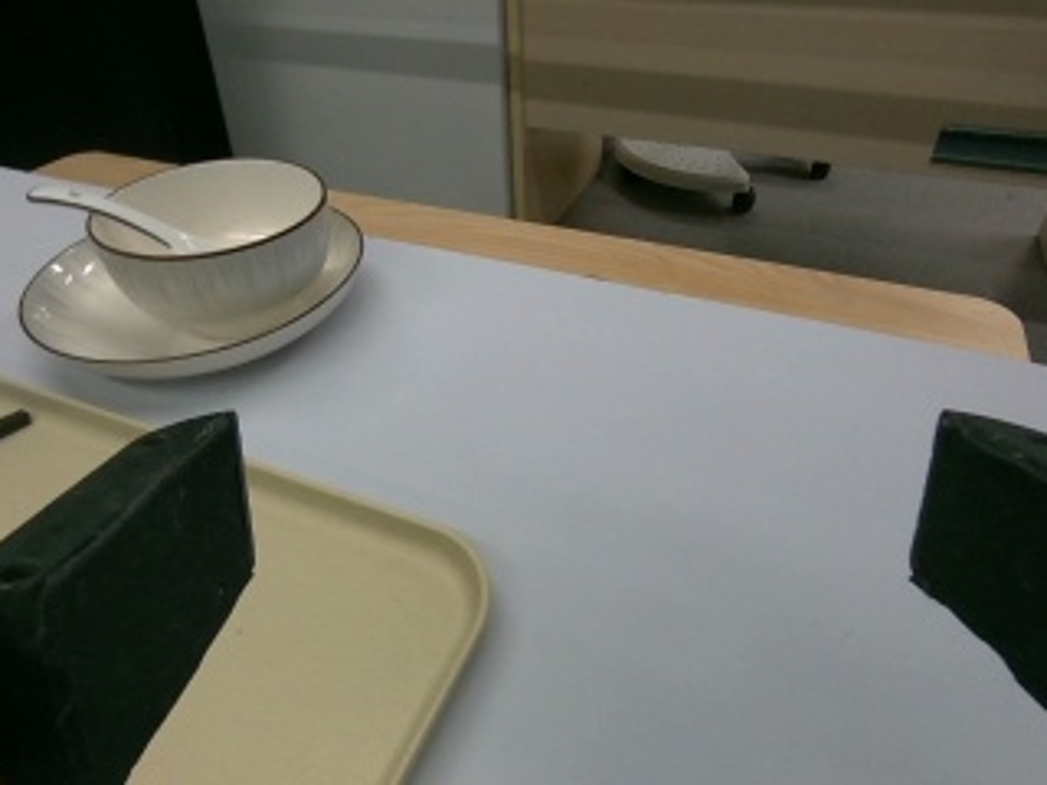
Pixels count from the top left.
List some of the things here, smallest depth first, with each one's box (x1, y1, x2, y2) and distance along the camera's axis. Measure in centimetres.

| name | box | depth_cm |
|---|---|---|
| white spoon | [26, 183, 209, 255] | 34.9 |
| white plate | [20, 209, 363, 379] | 39.1 |
| white bowl | [88, 160, 330, 337] | 39.7 |

